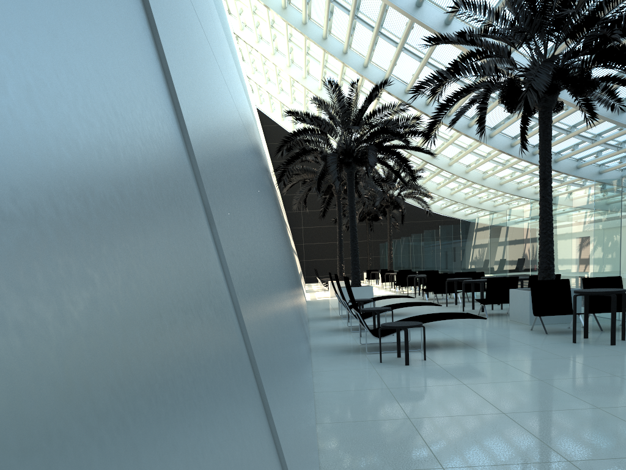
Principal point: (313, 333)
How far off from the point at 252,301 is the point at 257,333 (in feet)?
0.62

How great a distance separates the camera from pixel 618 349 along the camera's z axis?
7.28m

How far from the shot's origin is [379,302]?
17875 millimetres

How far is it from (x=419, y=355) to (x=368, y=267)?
100 feet

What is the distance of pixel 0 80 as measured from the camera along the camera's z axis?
62cm

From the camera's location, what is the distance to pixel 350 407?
5.05 meters

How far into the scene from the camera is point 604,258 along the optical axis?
10043mm

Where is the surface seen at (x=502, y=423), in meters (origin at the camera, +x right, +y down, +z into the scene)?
(1.54, 0.72, 4.31)

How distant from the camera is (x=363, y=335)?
10049 millimetres

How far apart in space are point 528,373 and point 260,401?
4.94 meters

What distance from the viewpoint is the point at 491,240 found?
1560cm

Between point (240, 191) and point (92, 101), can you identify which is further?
point (240, 191)

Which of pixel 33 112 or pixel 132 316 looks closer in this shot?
pixel 33 112

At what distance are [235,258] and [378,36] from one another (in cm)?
1988

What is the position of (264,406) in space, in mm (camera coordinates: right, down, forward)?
(-180, 268, 1974)

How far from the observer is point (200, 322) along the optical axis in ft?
4.32

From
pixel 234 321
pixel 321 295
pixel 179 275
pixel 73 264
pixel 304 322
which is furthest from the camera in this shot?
pixel 321 295

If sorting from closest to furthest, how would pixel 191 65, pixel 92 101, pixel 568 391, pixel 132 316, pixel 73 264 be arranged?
pixel 73 264, pixel 132 316, pixel 92 101, pixel 191 65, pixel 568 391

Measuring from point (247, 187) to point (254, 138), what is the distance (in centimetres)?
650

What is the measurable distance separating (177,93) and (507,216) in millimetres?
15156

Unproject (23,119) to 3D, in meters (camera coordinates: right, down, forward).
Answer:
(-0.35, -0.26, 0.65)

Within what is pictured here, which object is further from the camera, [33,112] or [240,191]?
[240,191]

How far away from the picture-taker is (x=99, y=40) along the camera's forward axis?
3.63 feet
